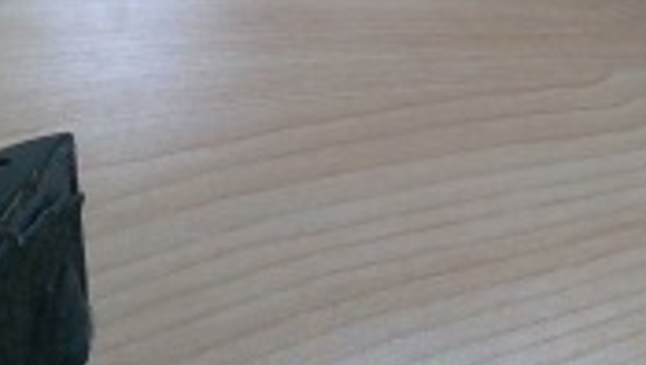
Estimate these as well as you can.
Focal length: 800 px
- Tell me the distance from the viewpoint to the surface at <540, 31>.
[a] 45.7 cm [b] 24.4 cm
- b
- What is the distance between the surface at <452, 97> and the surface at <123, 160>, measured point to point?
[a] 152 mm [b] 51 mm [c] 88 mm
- c
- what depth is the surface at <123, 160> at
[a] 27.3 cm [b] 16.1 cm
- b
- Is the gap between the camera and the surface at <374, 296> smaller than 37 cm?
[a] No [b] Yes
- b
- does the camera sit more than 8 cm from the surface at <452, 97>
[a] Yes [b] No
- a
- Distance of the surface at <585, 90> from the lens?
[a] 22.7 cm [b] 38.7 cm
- a
